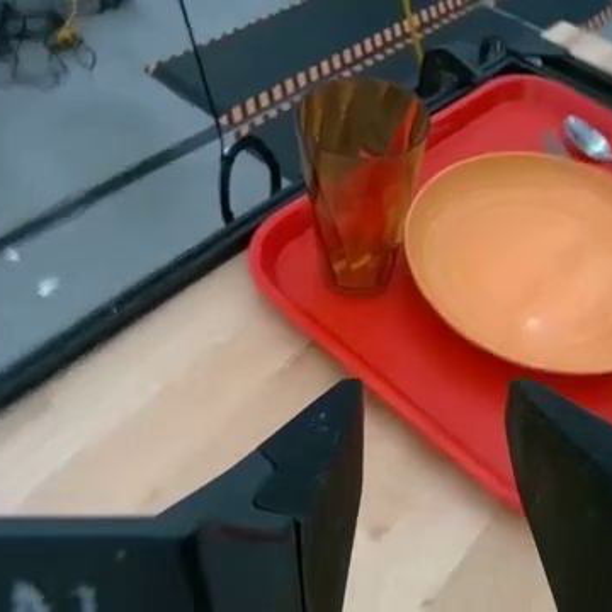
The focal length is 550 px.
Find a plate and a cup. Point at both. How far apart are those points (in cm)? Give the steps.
Plate: at (548, 257), depth ≈ 50.3 cm
Cup: at (362, 118), depth ≈ 39.8 cm
Difference across the image ≈ 18.8 cm
Depth difference = 50.3 - 39.8 = 10.5 cm
Distance = √(difference across the image² + depth difference²) = √(18.8² + 10.5²) = 21.5 cm
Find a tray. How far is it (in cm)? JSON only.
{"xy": [430, 374], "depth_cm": 42.8}
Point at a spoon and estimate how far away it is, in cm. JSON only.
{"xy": [585, 136], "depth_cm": 60.6}
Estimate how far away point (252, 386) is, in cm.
41.4
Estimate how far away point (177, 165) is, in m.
1.727
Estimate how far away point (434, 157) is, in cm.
59.1
